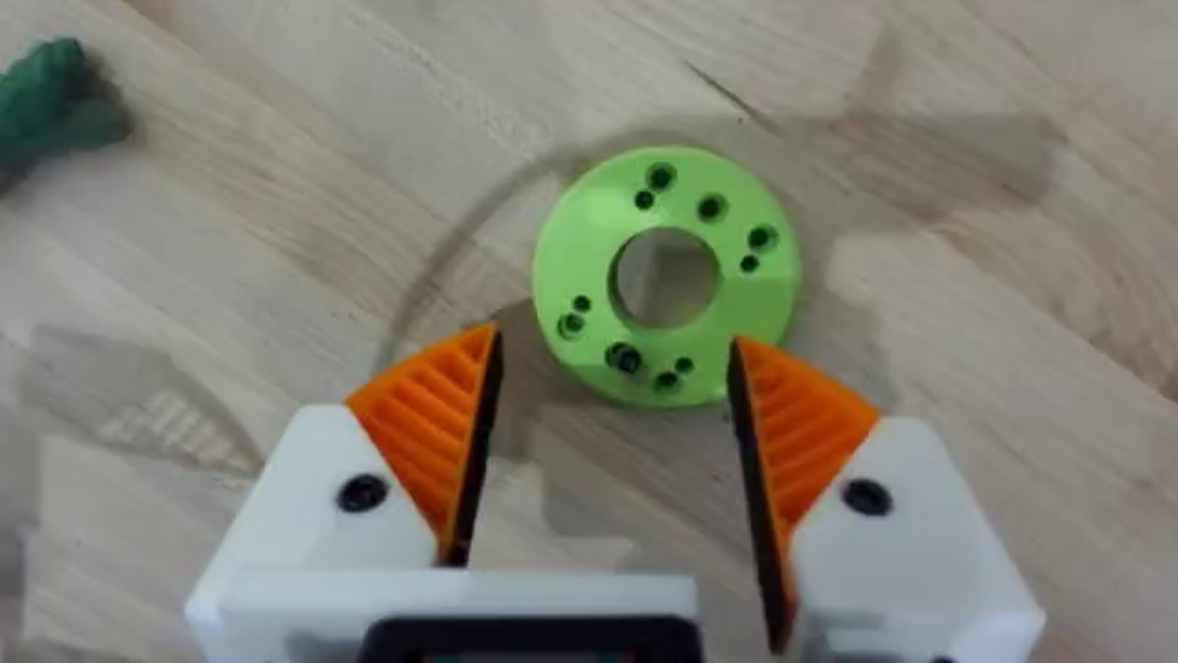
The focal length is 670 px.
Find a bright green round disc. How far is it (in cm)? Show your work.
Location: (659, 186)
Opposite edges: (570, 368), (757, 181)
Size in pixels = √((757 - 570)² + (368 - 181)²) = 264 px
True size ≈ 8.6 cm
Depth = focal length × true size / size in pixels = 670 × 8.6 / 264 = 21.8 cm
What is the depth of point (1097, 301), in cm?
22.9
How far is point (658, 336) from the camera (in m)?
0.225
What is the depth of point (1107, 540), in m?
0.245
